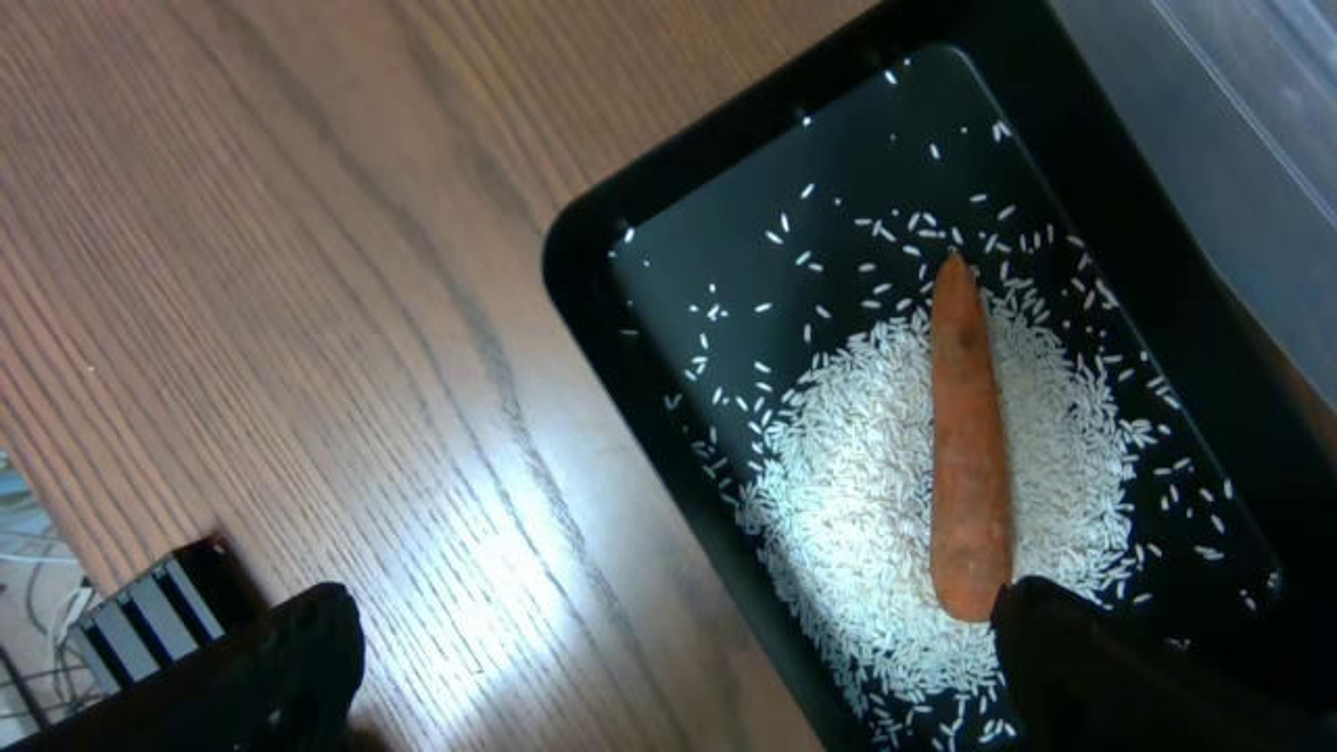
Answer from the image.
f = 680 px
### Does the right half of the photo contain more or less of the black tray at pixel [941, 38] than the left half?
more

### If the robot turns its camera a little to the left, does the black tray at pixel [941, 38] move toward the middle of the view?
no

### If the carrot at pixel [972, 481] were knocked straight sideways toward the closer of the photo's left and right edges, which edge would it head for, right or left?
right

